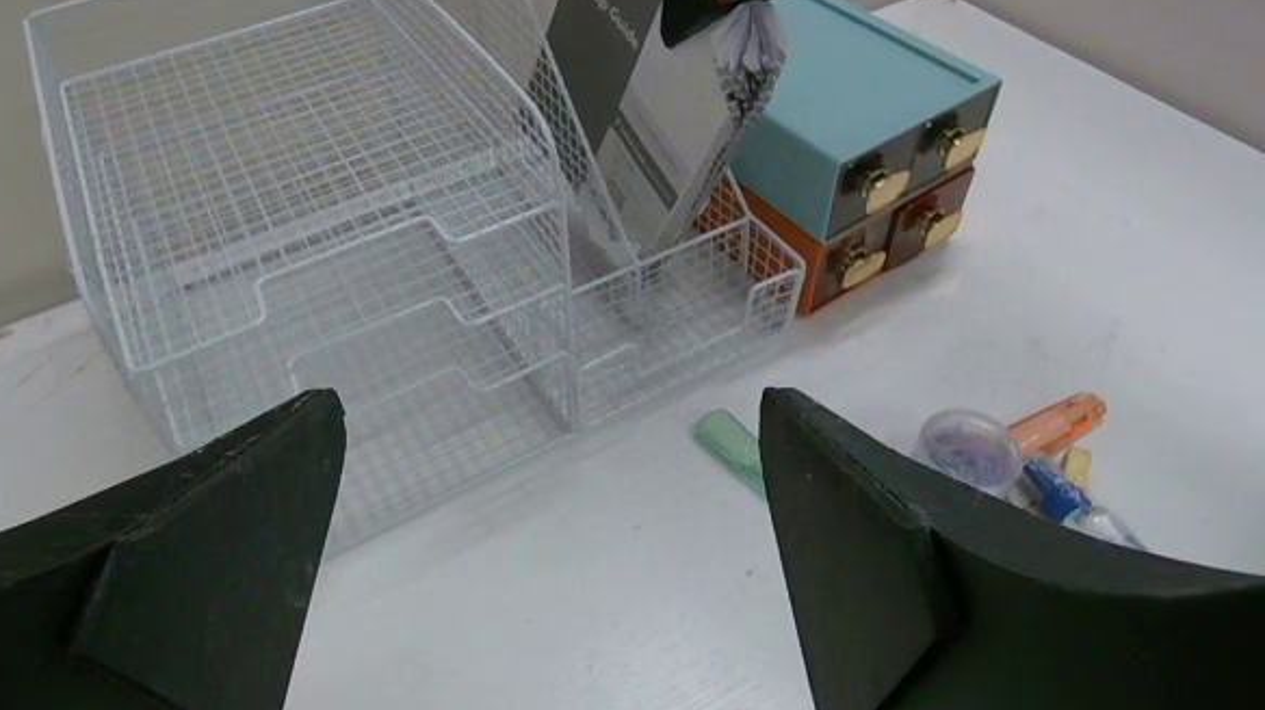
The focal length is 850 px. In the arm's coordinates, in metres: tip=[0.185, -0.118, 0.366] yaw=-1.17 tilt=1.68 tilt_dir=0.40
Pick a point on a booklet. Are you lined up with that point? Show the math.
Booklet: at (627, 66)
Spot straight below the gripper: below the picture
Gap right in the picture ≈ 0.027 m
Gap up in the picture ≈ 0.403 m
Picture right, in the arm's axes = (cos(yaw), sin(yaw)) = (cos(-1.17), sin(-1.17)) = (0.390, -0.921)
Picture up, in the arm's axes = (-sin(yaw), cos(yaw)) = (0.921, 0.390)
Move = gap right × picture right + gap up × picture up = 0.027 × (0.390, -0.921) + 0.403 × (0.921, 0.390) = (0.382, 0.132) m
New position = tip + move = (0.185, -0.118) + (0.382, 0.132) = (0.567, 0.014) m
Distance to move = √(0.382² + 0.132²) = 0.404 m
Lined up (within 0.02 m)? 0.404 ≥ 0.02, so no
